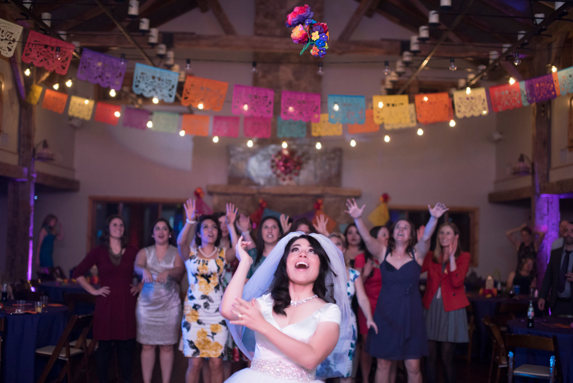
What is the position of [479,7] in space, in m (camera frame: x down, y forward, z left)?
(-2.87, 8.00, -3.01)

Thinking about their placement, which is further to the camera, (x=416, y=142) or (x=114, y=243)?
(x=416, y=142)

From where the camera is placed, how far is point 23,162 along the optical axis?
7.85 meters

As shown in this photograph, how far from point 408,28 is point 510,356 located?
760cm

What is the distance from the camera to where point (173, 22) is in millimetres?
10094

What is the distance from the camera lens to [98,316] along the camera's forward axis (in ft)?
14.1

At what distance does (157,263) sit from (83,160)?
6.24m

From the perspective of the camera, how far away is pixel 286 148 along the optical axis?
9.47 metres

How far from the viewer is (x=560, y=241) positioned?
5.36 m

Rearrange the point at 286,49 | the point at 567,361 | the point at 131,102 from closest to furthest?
1. the point at 567,361
2. the point at 286,49
3. the point at 131,102

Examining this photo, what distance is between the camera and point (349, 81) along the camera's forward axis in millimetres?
9891

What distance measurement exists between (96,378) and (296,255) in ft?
11.7

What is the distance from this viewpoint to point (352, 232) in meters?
5.11

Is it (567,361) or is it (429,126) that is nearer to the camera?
(567,361)

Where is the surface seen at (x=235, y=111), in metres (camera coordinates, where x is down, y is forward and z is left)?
(-0.97, 6.28, 0.63)

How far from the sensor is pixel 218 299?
4051 mm

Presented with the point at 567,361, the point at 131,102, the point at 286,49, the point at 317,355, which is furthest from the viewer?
the point at 131,102

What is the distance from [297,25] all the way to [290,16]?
0.07 m

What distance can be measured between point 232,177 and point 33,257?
13.2 feet

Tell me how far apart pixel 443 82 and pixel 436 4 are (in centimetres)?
174

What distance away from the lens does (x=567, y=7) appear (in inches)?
197

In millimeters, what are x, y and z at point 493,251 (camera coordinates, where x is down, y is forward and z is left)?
(1128, 9734, -3934)

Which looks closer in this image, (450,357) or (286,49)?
(450,357)
